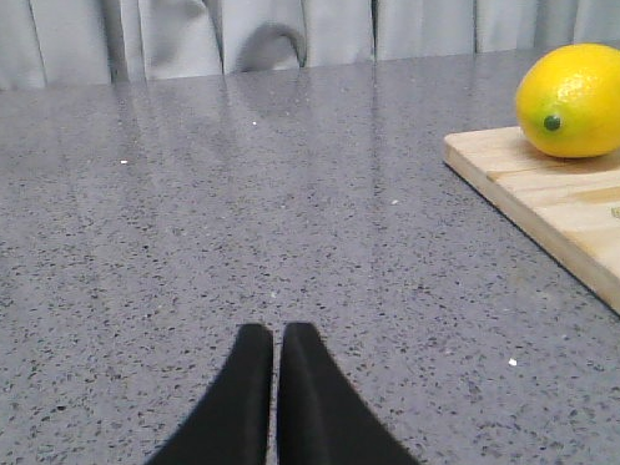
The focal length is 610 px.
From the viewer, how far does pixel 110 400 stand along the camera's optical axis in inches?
9.21

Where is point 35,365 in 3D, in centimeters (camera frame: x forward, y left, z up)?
(25.4, 11.3, -5.5)

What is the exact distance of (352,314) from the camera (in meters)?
0.277

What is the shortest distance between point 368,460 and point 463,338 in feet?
0.645

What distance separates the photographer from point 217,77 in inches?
27.04

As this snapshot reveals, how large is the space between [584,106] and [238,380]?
0.989ft

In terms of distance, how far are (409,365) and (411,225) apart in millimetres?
119

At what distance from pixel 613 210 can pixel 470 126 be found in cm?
19.7

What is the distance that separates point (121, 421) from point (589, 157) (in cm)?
29.7

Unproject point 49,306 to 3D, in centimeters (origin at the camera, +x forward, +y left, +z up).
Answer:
(29.2, 12.5, -3.5)

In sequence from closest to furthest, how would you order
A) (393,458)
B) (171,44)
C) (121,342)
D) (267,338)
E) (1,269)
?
(393,458)
(267,338)
(121,342)
(1,269)
(171,44)

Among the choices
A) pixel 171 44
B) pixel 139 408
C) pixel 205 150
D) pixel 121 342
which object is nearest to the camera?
pixel 139 408

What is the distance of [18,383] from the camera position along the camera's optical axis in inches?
9.64

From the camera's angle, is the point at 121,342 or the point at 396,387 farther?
the point at 121,342

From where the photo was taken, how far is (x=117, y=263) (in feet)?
1.067

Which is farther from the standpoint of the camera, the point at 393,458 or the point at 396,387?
the point at 396,387

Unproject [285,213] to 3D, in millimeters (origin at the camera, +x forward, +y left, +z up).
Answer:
(369, 15, 11)

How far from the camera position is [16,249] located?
344mm

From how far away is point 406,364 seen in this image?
0.246 m

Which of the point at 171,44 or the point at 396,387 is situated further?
the point at 171,44

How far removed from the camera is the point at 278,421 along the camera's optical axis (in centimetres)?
10.7

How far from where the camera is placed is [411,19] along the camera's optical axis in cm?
70.6

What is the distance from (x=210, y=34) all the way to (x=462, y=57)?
11.49 inches
